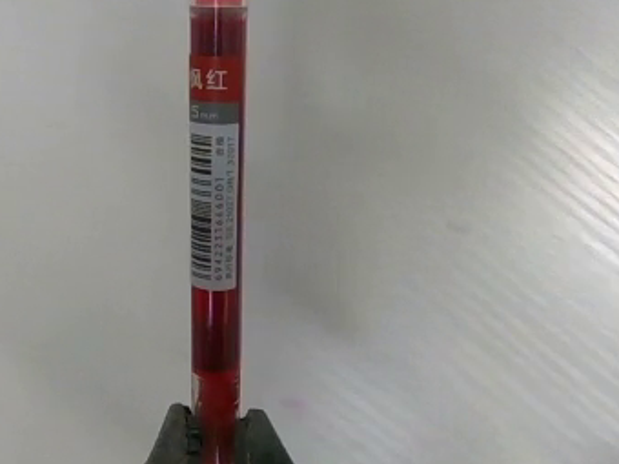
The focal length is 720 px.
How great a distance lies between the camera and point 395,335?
9.02 inches

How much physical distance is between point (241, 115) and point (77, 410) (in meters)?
0.184

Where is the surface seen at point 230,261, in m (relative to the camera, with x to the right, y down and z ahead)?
(-0.014, 0.005, 0.127)

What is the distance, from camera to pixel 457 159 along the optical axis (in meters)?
0.215

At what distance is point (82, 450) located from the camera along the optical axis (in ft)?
0.873

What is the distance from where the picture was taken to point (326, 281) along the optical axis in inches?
9.10

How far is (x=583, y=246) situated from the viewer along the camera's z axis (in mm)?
212

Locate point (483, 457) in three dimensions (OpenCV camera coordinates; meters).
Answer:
(0.055, 0.072, 0.230)

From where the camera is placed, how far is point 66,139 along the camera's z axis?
0.796 feet

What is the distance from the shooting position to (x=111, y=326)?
252 mm

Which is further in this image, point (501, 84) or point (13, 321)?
point (13, 321)

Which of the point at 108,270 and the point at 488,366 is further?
the point at 108,270

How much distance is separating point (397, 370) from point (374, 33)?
0.102m

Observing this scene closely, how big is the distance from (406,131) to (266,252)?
5.7cm

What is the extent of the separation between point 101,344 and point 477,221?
0.453 feet

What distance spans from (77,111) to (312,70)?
0.081 meters

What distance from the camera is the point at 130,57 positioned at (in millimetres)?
232

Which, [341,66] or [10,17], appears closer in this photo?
[341,66]

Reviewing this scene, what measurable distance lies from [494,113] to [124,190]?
0.390 ft

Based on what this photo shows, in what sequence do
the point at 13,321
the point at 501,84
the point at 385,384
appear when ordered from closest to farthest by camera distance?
the point at 501,84
the point at 385,384
the point at 13,321

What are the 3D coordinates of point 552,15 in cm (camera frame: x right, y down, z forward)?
(6.3, -5.6, 20.4)

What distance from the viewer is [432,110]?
215 millimetres

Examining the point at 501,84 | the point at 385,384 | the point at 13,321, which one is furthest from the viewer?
the point at 13,321
